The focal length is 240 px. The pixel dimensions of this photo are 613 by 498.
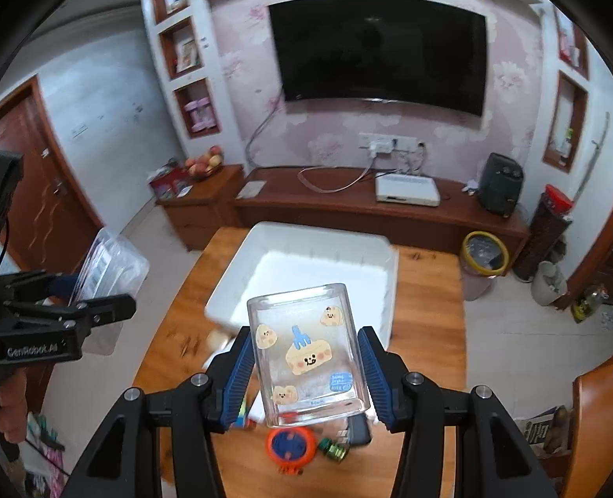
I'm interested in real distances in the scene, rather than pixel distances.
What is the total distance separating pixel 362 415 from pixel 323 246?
1.116 feet

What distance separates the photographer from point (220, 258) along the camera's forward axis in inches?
23.24

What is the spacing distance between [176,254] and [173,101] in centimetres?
109.8

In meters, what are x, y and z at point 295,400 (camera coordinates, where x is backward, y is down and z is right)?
(-0.091, 0.066, -0.005)

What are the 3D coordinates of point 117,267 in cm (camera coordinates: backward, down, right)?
(-12.4, 0.9, -12.5)

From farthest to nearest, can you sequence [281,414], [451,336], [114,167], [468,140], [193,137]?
1. [114,167]
2. [193,137]
3. [468,140]
4. [451,336]
5. [281,414]

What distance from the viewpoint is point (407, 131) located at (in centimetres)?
113.6

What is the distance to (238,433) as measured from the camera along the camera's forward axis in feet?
0.998

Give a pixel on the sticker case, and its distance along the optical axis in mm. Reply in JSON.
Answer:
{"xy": [308, 353], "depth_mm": 102}

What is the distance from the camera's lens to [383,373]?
7.6cm

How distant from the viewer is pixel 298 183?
4.406ft

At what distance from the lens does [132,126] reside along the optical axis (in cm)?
174.2

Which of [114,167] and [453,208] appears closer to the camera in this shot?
[453,208]

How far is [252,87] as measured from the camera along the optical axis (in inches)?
45.19

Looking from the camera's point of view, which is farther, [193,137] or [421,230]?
[193,137]

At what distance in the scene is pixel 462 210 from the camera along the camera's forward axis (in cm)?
104.3

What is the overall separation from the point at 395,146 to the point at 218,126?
105.8 centimetres

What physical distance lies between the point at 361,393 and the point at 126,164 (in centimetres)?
265.9
